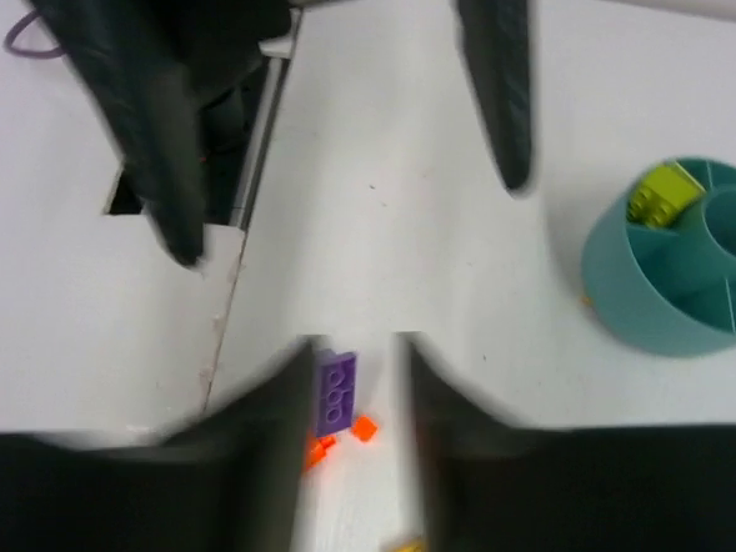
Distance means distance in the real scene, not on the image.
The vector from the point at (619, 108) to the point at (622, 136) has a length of 3.8 cm.
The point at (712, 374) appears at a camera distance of 41.3 cm.
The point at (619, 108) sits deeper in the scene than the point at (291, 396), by 42.3 cm.
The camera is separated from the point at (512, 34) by 10.4 cm.
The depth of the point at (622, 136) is 50.4 cm.
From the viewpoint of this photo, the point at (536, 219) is 46.1 cm away.
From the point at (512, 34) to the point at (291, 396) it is 8.8 cm.
